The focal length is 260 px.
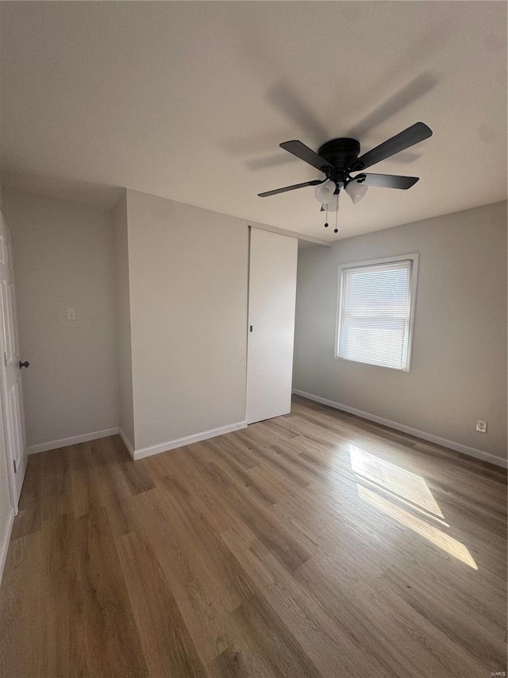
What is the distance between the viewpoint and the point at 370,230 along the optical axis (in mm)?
3350

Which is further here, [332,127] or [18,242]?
[18,242]

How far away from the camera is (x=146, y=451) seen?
2520 millimetres

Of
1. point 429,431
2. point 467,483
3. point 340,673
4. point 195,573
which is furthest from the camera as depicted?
point 429,431

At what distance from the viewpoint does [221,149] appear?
1686mm

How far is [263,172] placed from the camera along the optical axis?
1960 mm

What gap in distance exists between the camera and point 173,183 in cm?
215

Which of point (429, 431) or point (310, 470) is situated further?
point (429, 431)

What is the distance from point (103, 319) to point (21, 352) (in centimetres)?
74

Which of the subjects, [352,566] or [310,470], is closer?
[352,566]

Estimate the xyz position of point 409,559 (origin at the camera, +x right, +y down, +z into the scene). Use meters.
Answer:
(0.90, 1.28, 1.52)

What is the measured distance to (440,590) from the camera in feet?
4.43

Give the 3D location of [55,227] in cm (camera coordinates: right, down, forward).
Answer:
(-191, -107, 251)

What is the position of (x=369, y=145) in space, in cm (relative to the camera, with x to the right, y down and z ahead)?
(72, -120, 164)

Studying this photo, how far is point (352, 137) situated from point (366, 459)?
2.62 metres

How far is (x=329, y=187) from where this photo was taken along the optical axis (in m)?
1.69

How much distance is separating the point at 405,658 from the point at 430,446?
87.3 inches

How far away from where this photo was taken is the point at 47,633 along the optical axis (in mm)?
1131

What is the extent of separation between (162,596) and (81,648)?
336 mm

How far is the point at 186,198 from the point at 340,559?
9.71 ft

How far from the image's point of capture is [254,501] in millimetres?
1969

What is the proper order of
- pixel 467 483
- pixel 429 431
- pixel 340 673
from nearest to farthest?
1. pixel 340 673
2. pixel 467 483
3. pixel 429 431

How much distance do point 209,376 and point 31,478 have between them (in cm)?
169
